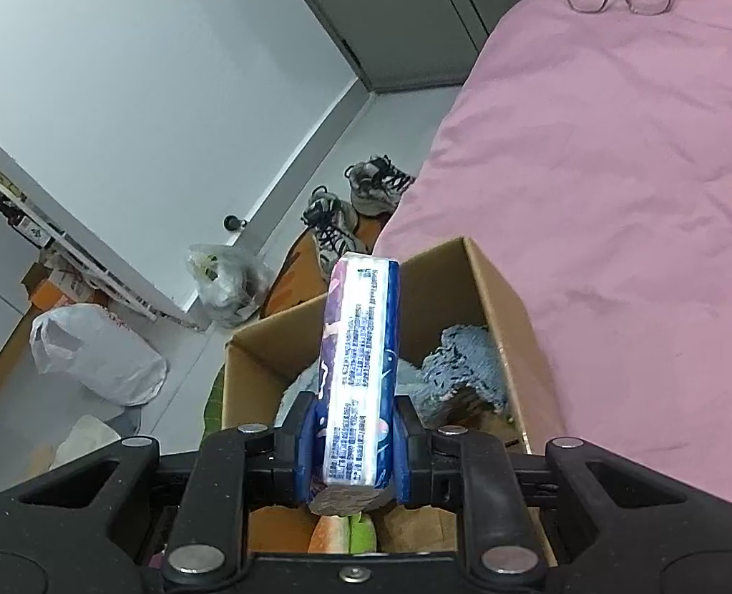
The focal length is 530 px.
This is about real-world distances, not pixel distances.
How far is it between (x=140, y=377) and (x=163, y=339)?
0.586ft

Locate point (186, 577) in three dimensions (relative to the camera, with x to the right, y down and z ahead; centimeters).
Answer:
(-2.0, 3.2, 5.3)

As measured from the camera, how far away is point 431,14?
4.125 feet

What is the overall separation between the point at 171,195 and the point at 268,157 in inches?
12.22

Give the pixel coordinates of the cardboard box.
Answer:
[504, 307]

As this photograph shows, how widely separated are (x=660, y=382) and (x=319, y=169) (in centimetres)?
136.1

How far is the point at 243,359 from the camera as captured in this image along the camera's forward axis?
30.8cm

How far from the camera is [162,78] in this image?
1.153 m

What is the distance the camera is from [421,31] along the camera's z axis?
1.326 m

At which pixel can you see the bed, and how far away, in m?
[662,235], 0.296 m

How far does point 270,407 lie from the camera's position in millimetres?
310

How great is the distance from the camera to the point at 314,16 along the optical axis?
4.712ft

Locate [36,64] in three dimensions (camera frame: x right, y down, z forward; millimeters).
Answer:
(-718, -501, 923)

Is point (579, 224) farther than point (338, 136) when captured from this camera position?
No

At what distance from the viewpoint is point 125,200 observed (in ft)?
3.777

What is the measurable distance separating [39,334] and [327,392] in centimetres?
126.8

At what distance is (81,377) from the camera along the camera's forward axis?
115.2cm

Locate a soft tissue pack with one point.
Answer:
(361, 369)

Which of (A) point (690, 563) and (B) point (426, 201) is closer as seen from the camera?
(A) point (690, 563)

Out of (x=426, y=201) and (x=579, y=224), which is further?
(x=426, y=201)
